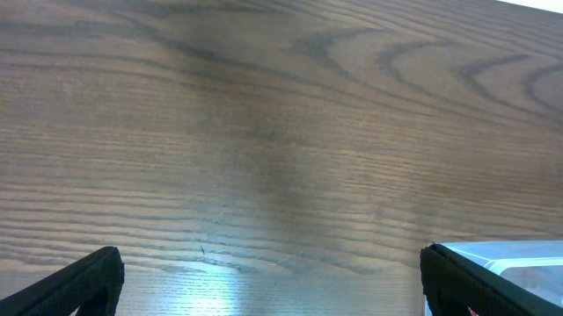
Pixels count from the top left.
Depth aside, aligning with the container @ column 519, row 258 needs a move of 12.1 inches to the right and 8.2 inches down.
The approach depth from the fingertips to the container @ column 519, row 258 is about 8.0 inches.
